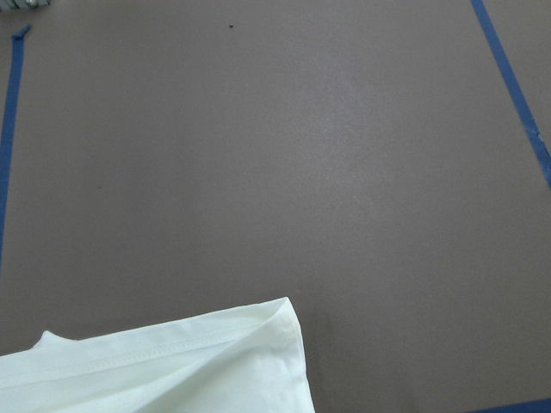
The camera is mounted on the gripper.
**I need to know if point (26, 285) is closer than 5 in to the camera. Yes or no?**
No

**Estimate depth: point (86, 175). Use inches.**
About 11.7 in from the camera.

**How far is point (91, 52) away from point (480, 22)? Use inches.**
~13.1 in

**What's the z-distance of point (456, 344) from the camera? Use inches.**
Approximately 9.7 in.

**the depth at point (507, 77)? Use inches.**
About 12.5 in.

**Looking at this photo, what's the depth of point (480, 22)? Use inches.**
Roughly 13.3 in.

